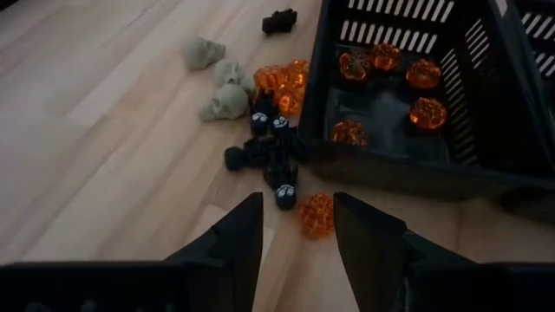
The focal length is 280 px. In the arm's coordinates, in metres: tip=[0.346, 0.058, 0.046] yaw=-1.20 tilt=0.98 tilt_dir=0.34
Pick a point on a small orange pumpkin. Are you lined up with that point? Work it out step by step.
Small orange pumpkin: pixel (316, 215)
Spot straight below the gripper: (294, 248)
Offset right in the image ≈ 0.013 m
Offset up in the image ≈ 0.016 m
Image right, in the arm's axes = (cos(yaw), sin(yaw)) = (cos(-1.20), sin(-1.20)) = (0.362, -0.932)
Image up, in the arm's axes = (-sin(yaw), cos(yaw)) = (0.932, 0.362)
Move = offset right * image right + offset up * image up = 0.013 * (0.362, -0.932) + 0.016 * (0.932, 0.362) = (0.020, -0.006) m
Goal = tip + move = (0.346, 0.058) + (0.020, -0.006) = (0.366, 0.052) m
Distance to move = sqrt(0.020^2 + (-0.006)^2) = 0.021 m
Lined up (within 0.02 m)? 0.021 >= 0.02, so no
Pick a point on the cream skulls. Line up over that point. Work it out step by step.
Cream skulls: pixel (220, 91)
Spot straight below the gripper: (294, 248)
Offset right in the image ≈ -0.047 m
Offset up in the image ≈ 0.094 m
Image right, in the arm's axes = (cos(yaw), sin(yaw)) = (cos(-1.20), sin(-1.20)) = (0.362, -0.932)
Image up, in the arm's axes = (-sin(yaw), cos(yaw)) = (0.932, 0.362)
Move = offset right * image right + offset up * image up = -0.047 * (0.362, -0.932) + 0.094 * (0.932, 0.362) = (0.071, 0.078) m
Goal = tip + move = (0.346, 0.058) + (0.071, 0.078) = (0.417, 0.136) m
Distance to move = sqrt(0.071^2 + 0.078^2) = 0.105 m
Lined up before the move (within 0.02 m)? 0.105 >= 0.02, so no
